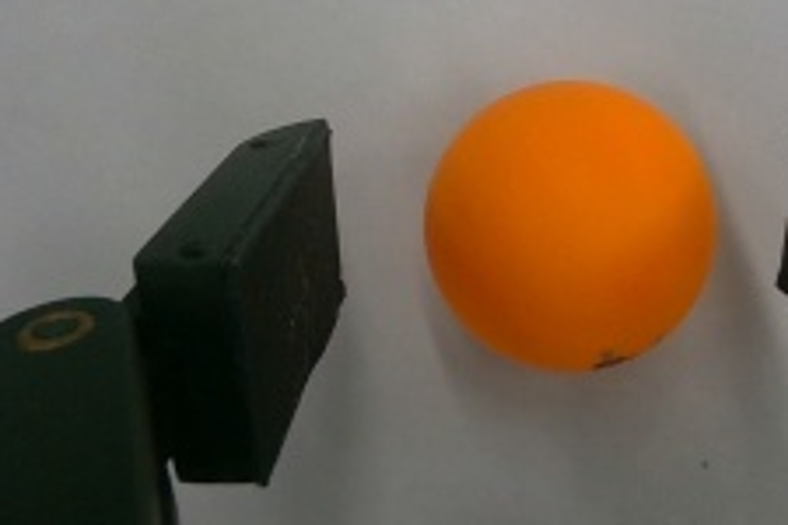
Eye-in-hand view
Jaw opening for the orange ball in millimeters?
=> 38
